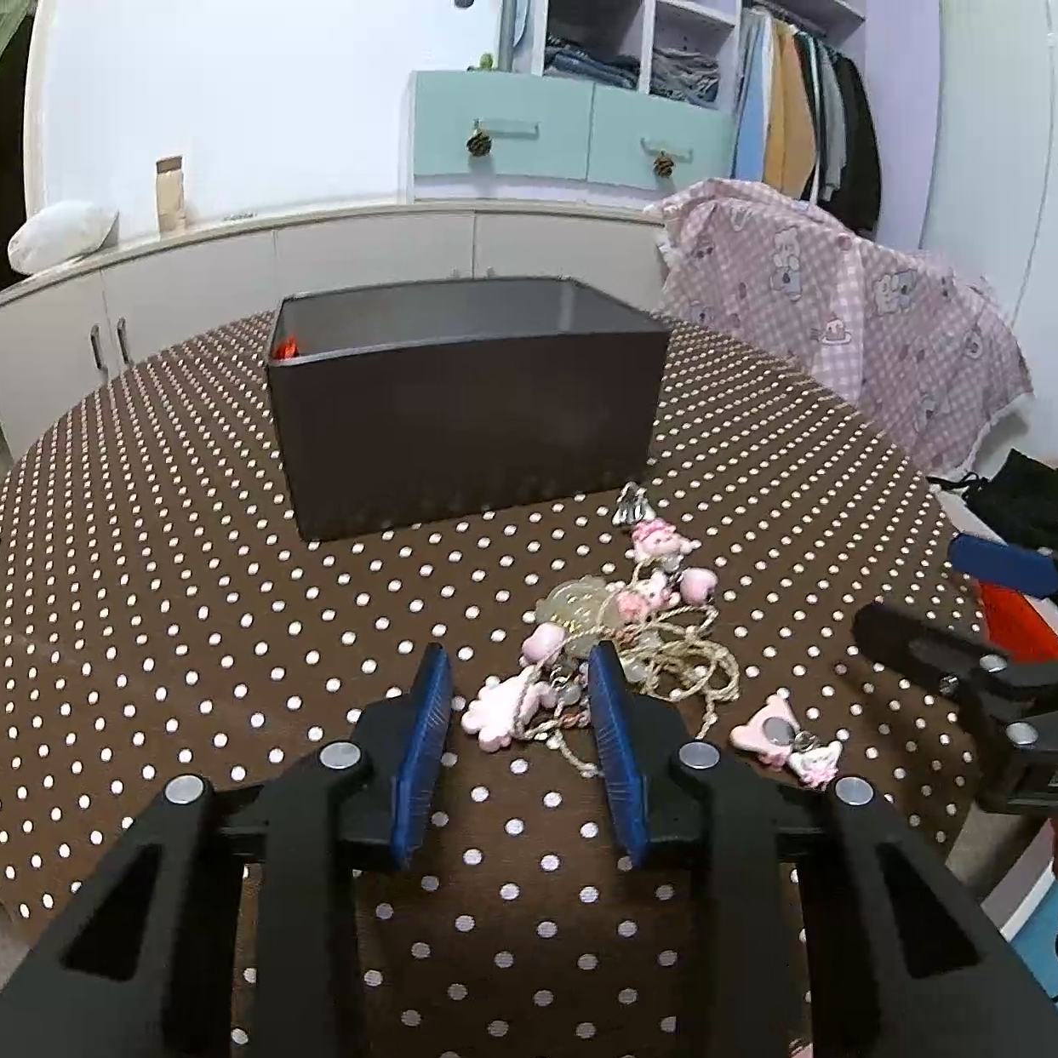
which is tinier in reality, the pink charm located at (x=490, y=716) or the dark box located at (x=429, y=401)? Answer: the pink charm
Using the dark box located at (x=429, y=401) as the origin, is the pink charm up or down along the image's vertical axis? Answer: down
